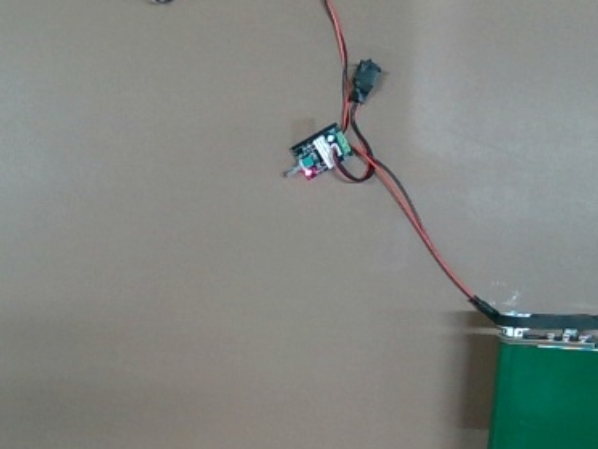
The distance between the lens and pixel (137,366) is twenty-four inches.
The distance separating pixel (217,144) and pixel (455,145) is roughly nine inches.
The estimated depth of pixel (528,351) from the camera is twenty-one inches.
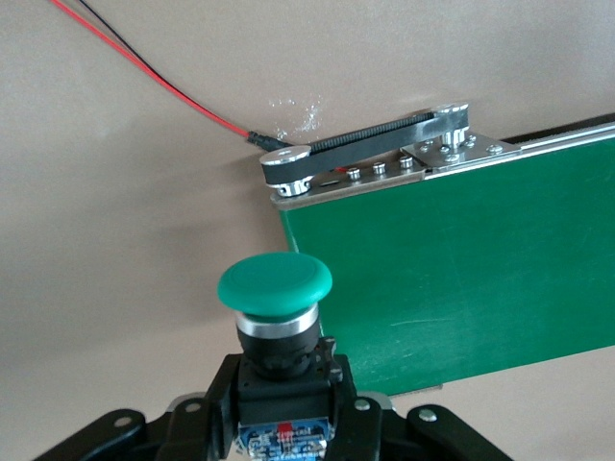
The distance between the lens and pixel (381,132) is nine inches.
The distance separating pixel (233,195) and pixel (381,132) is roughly four inches.
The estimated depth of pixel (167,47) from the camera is nine inches.
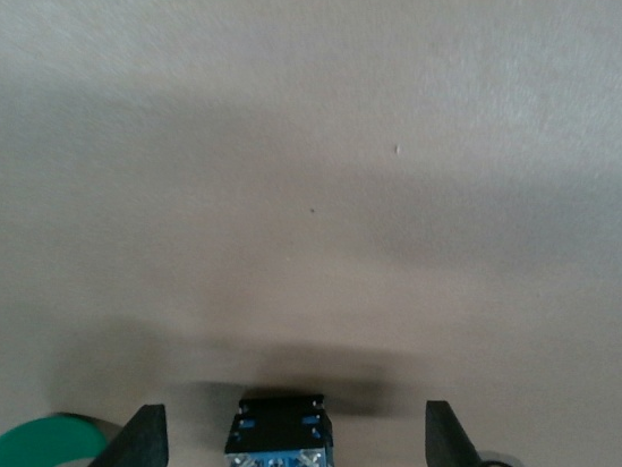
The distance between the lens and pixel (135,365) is six inches.
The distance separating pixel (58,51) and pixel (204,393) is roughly five inches.
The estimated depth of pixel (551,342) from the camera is six inches.
